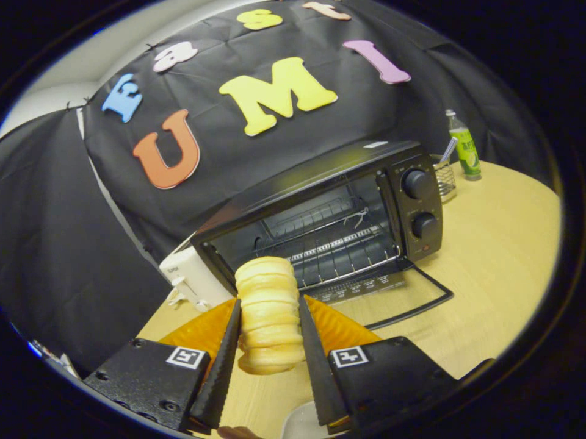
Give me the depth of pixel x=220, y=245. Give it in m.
0.265
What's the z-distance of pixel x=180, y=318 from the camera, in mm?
344
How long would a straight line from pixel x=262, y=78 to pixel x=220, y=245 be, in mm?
689
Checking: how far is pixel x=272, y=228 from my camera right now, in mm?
450
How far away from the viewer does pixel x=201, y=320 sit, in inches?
3.7
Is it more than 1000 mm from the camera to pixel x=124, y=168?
No.
